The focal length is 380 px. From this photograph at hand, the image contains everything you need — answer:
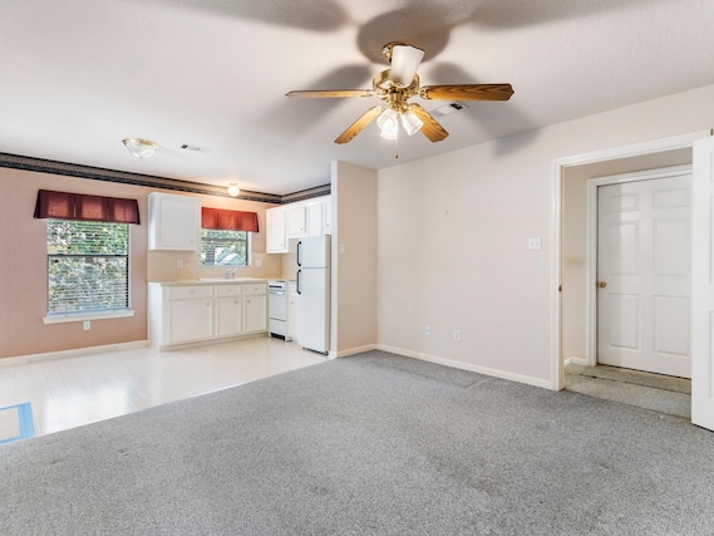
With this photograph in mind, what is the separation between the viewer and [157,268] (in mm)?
5272

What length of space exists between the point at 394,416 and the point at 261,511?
126 cm

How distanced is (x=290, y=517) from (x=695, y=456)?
7.48ft

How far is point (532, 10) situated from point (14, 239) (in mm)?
5392

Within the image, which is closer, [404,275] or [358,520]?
[358,520]

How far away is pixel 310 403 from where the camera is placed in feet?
9.80

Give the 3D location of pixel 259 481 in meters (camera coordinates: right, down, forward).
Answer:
(-0.50, 1.09, 1.92)

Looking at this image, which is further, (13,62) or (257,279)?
(257,279)

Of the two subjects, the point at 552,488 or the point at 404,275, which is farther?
the point at 404,275

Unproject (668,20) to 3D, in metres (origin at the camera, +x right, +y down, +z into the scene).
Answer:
(1.57, -1.25, 1.86)

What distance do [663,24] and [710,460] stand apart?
7.78ft

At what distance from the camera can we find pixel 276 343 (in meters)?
5.37

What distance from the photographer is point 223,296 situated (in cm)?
536

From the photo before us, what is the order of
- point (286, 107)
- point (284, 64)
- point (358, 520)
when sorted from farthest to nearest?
1. point (286, 107)
2. point (284, 64)
3. point (358, 520)

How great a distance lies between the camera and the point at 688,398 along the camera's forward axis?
3.01 m

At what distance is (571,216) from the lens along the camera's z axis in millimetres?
4131

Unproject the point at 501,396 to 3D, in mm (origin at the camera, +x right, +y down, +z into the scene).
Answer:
(1207, 1070, 3110)

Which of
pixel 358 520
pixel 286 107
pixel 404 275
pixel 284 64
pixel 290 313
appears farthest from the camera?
pixel 290 313

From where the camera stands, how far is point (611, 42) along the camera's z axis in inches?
80.3

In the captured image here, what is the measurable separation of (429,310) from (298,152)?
2290mm

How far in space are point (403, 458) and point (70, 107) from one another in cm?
350

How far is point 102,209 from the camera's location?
4.78 metres

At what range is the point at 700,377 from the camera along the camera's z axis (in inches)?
97.7
